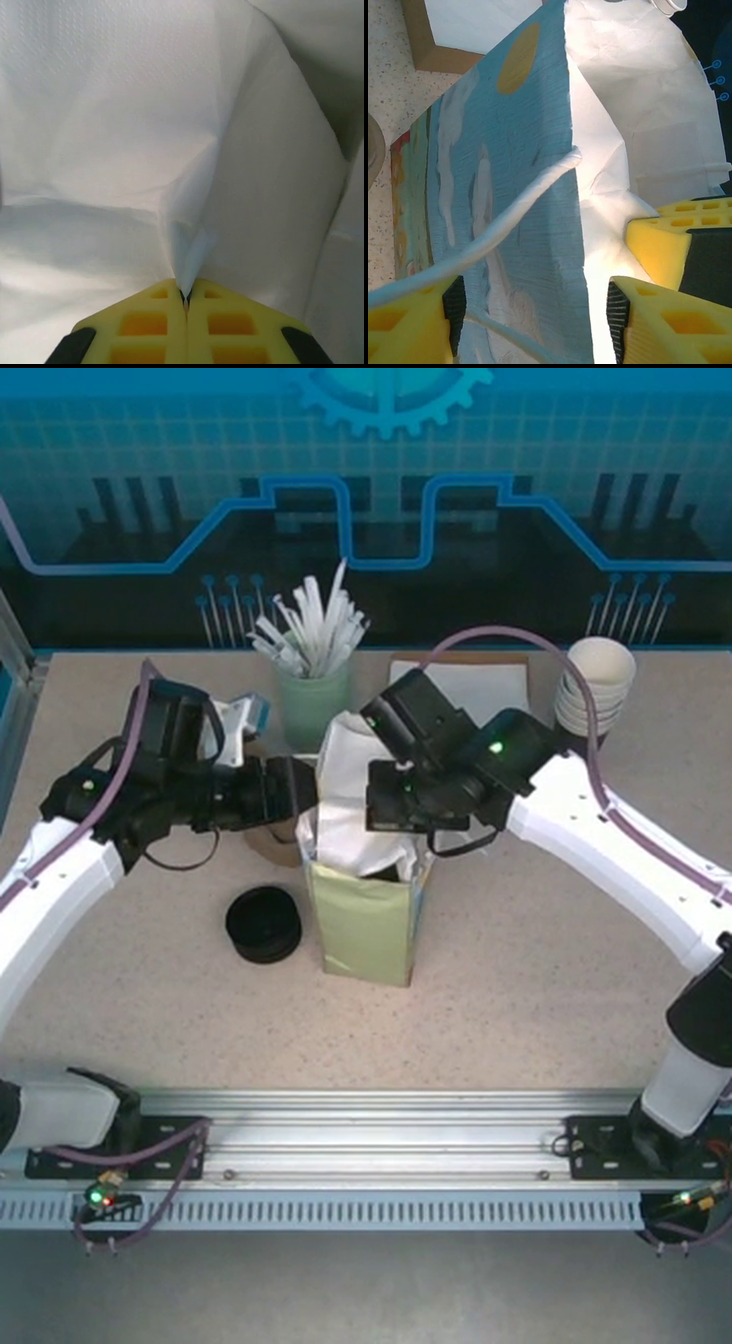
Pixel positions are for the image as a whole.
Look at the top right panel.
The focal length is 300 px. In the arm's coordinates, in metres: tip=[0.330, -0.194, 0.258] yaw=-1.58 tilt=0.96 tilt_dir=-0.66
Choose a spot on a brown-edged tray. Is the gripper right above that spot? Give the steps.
Brown-edged tray: at (440, 45)
Where the gripper would land: (534, 290)
Gap right in the image: about 0.030 m (measured parallel to the ground, though from here the point appears left of the landing spot)
Gap up in the image: about 0.215 m
Image right, in the arm's axes = (cos(yaw), sin(yaw)) = (cos(-1.58), sin(-1.58)) = (-0.009, -1.000)
Image up, in the arm's axes = (-sin(yaw), cos(yaw)) = (1.000, -0.009)
Move = gap right * image right + gap up * image up = 0.030 * (-0.009, -1.000) + 0.215 * (1.000, -0.009) = (0.215, -0.032) m
Goal = tip + move = (0.330, -0.194) + (0.215, -0.032) = (0.545, -0.226) m
Length of the move = sqrt(0.215^2 + (-0.032)^2) = 0.217 m
Lined up (within 0.02 m)? 0.217 >= 0.02, so no
